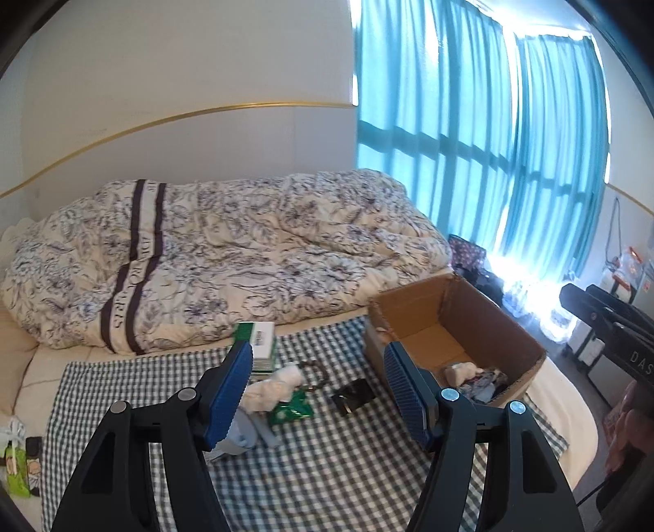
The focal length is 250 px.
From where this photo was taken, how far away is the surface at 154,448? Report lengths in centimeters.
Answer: Close to 30.2 centimeters.
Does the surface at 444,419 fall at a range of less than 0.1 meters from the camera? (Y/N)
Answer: Y.
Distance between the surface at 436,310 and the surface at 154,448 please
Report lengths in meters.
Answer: About 0.637 meters.
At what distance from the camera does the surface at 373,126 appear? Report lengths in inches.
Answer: Looks like 46.7 inches.
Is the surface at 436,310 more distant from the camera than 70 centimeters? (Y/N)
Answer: N.
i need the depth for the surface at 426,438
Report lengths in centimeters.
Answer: The depth is 6.4 centimeters.
